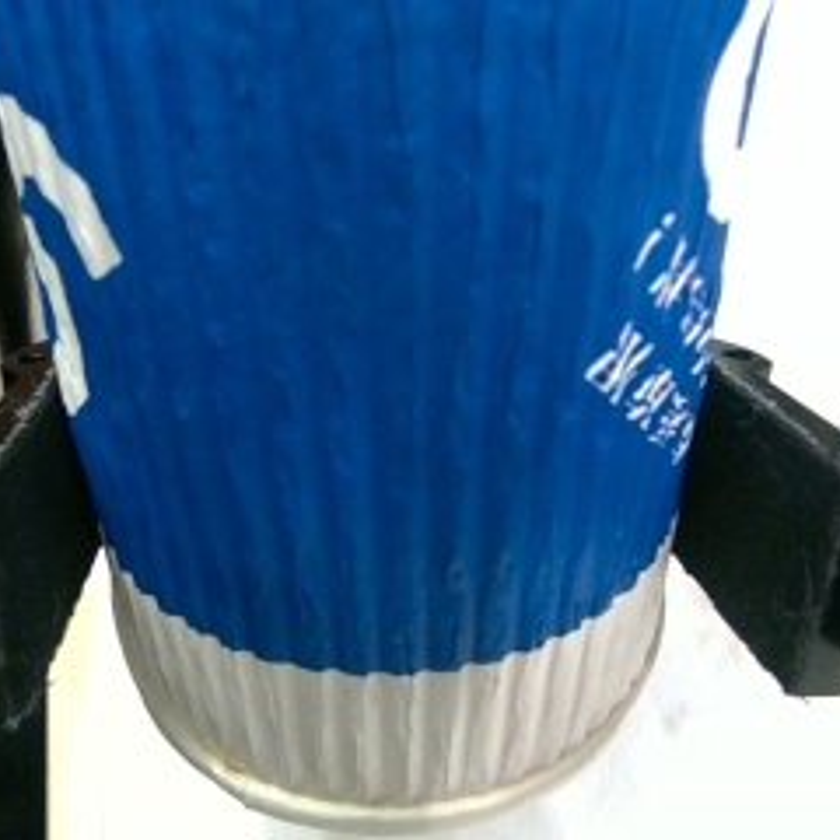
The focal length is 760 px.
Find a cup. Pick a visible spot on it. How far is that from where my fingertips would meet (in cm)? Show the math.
Where the fingertips would meet: pixel (374, 463), depth ≈ 11.2 cm
Cup: pixel (362, 351), depth ≈ 5.7 cm
Ahead = object depth - fingertip depth = 5.7 - 11.2 = -5.5 cm
Right of the fingertips ≈ -0.5 cm
Down from the fingertips ≈ -1.2 cm
Distance = sqrt(ahead^2 + right^2 + down^2) = sqrt((-5.5)^2 + (-0.5)^2 + (-1.2)^2) = 5.7 cm
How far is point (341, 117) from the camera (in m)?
0.05
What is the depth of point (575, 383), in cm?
6.1
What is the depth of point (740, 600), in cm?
9.1
